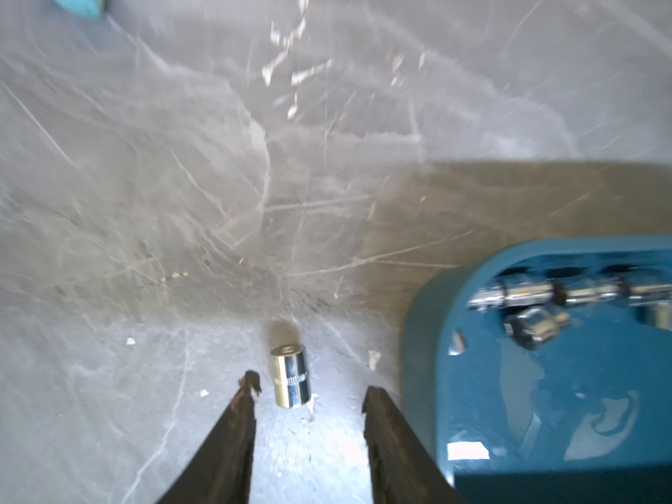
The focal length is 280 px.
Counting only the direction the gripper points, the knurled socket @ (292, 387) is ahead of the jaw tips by 1.4 in.
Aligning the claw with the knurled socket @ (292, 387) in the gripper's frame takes 0.3 in to the left and 1.5 in down.
